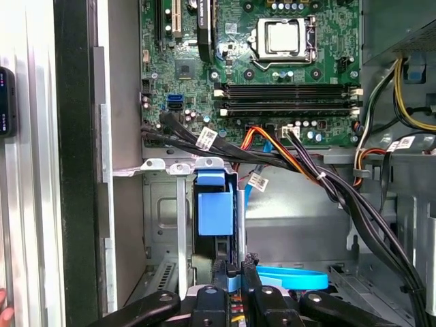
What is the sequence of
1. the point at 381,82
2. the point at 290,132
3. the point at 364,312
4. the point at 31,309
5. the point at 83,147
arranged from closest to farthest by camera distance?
1. the point at 364,312
2. the point at 83,147
3. the point at 290,132
4. the point at 381,82
5. the point at 31,309

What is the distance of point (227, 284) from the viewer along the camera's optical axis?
144 mm

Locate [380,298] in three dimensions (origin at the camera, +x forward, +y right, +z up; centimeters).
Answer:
(25.7, 15.7, -12.7)

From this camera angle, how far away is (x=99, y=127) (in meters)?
0.149

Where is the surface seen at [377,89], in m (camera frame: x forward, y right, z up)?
(0.296, 0.177, 0.086)

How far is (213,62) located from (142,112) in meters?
0.094

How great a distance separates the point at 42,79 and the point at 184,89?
17.3 cm

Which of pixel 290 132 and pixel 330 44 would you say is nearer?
pixel 290 132

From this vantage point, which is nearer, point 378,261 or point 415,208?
point 415,208

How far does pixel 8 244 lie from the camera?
0.322 m

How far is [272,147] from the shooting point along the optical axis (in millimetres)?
269

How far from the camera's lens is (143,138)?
0.274 metres

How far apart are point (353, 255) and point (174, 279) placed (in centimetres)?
21.5

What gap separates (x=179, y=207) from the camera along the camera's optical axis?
167 mm

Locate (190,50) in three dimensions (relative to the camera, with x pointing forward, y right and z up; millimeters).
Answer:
(298, -31, 128)

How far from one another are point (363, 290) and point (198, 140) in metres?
0.224

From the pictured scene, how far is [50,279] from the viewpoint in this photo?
1.065 ft

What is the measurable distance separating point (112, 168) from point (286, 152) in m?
0.159

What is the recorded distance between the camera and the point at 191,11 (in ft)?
0.962

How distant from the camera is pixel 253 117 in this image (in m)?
0.295

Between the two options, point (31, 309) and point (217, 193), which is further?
point (31, 309)

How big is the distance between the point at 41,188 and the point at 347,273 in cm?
37.8

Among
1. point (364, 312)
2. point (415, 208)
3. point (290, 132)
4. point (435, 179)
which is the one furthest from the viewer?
point (290, 132)
